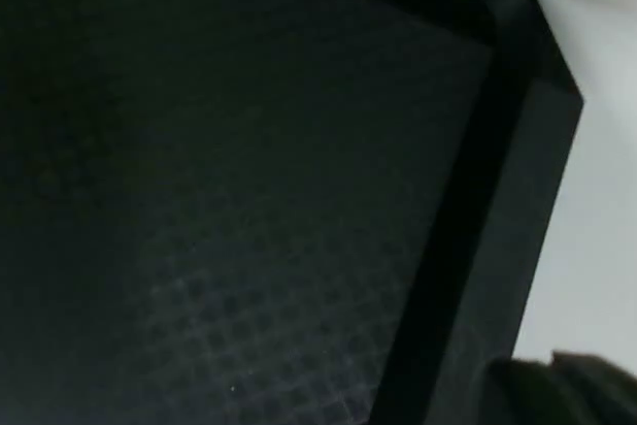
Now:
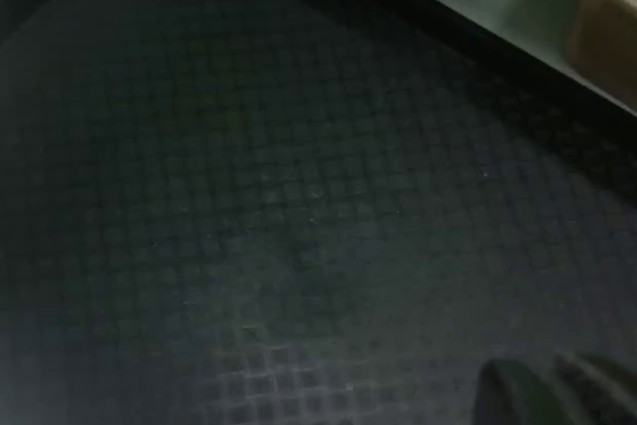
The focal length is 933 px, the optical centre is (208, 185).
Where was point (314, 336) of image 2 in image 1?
[55, 161]
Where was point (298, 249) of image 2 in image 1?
[27, 79]
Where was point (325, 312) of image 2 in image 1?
[63, 135]
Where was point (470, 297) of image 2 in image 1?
[206, 97]
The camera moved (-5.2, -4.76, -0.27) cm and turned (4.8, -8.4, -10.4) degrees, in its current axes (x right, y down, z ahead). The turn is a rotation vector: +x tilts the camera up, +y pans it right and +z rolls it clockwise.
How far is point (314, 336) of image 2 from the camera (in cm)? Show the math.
Same point in image 1: (55, 161)
Lens distortion: small
Corrected for the turn = (55, 161) rotated by (-4.8, 8.4, 10.4) degrees = (192, 224)
Disparity in x = 192 − 314 = -122 px
Pixels from centre = 192 − 208 = -16 px
Depth = (focal length × move right − pixels from centre × move ahead) / disparity = (933 × (-5.2) − (-16) × (-0.27)) / (-122) = (-4851.6 − 4.32) / (-122) = -4855.92 / (-122) = 39.8 cm
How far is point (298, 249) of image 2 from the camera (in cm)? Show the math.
Same point in image 1: (27, 79)
Lens distortion: small
Corrected for the turn = (27, 79) rotated by (-4.8, 8.4, 10.4) degrees = (181, 140)
Disparity in x = 181 − 298 = -117 px
Pixels from centre = 181 − 208 = -27 px
Depth = (focal length × move right − pixels from centre × move ahead) / disparity = (933 × (-5.2) − (-27) × (-0.27)) / (-117) = (-4851.6 − 7.29) / (-117) = -4858.89 / (-117) = 41.5 cm
